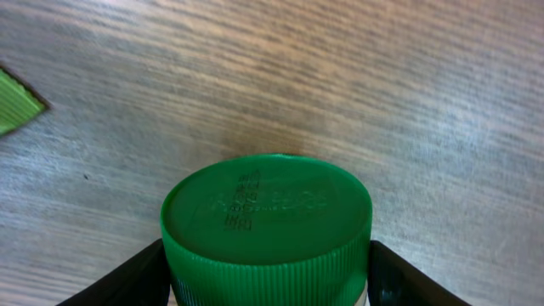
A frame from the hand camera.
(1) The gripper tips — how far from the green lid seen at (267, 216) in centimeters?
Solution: The fingertips are 2.0cm from the green lid seen at (267, 216).
